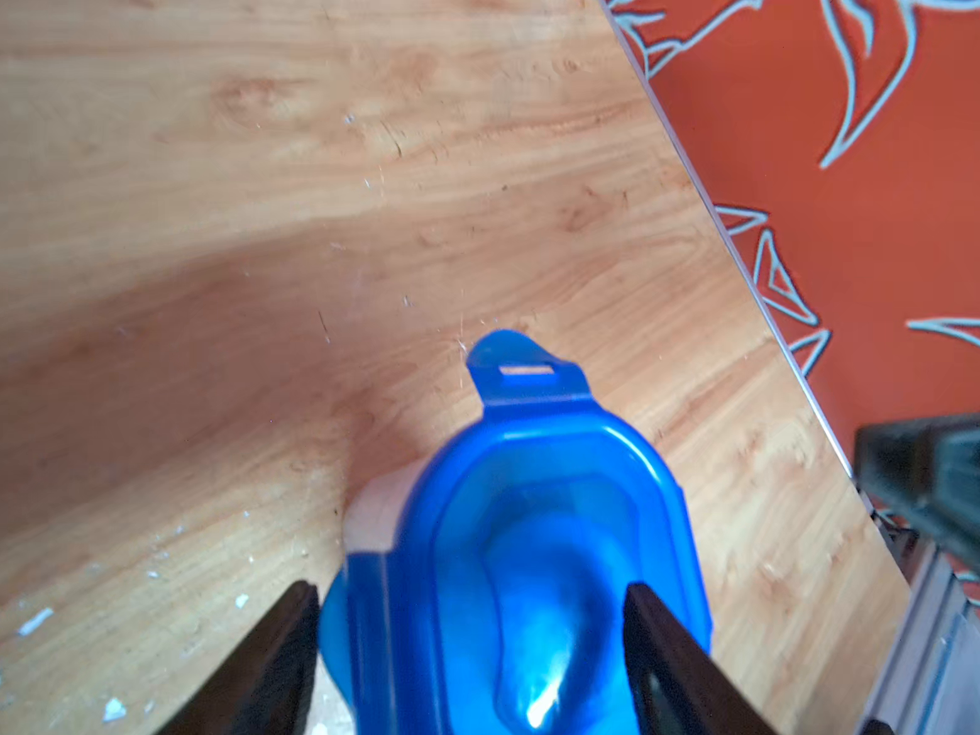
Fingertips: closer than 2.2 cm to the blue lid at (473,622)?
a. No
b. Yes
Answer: b
